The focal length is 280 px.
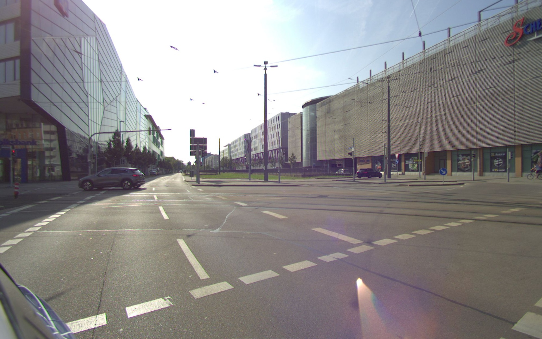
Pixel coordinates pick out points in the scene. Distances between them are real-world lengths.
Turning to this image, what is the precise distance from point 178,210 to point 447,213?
27.9 feet

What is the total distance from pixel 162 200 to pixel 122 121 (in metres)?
34.9

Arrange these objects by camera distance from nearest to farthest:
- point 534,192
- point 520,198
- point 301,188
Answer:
point 520,198, point 534,192, point 301,188

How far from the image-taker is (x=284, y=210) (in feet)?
30.8

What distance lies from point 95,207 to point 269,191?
957 cm

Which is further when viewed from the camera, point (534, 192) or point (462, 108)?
point (462, 108)

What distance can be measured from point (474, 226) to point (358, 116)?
72.9 m

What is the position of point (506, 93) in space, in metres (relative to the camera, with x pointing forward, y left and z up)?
(40.36, -34.26, 10.52)

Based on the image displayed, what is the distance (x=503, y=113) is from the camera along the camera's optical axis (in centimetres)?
4060

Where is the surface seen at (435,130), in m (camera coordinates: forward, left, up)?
(51.58, -30.88, 6.73)

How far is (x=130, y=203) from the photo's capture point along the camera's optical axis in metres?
12.1

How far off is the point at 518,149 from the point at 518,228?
44.3 metres

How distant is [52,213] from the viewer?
9.37 m

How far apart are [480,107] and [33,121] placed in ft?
208

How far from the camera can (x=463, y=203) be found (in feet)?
35.6

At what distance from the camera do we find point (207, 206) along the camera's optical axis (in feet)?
34.7

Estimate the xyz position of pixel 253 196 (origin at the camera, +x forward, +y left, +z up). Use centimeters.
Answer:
(1497, 71, -143)

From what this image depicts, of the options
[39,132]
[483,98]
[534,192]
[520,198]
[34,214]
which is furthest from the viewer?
[483,98]

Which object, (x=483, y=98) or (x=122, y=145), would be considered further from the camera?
(x=483, y=98)

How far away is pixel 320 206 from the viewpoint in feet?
33.7

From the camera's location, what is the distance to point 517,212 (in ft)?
27.4

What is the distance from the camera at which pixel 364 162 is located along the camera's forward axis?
71607 millimetres

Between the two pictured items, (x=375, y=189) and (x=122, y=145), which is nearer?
(x=375, y=189)
